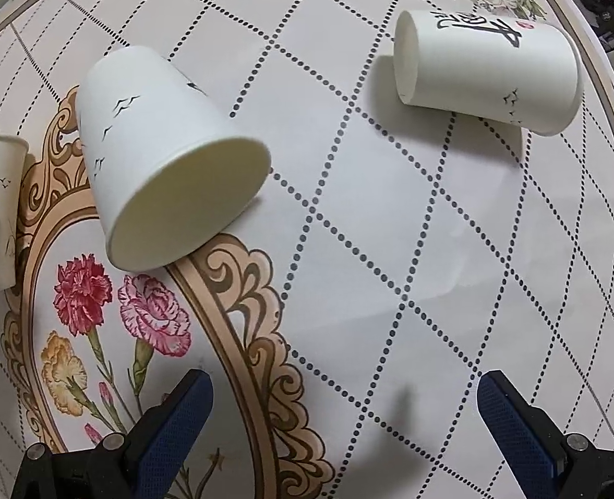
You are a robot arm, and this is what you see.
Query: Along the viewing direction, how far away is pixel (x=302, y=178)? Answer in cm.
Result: 15.7 cm
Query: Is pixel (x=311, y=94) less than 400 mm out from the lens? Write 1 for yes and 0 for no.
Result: 1
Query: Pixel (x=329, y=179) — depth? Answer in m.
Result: 0.157 m
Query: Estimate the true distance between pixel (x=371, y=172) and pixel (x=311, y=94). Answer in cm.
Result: 5.4 cm
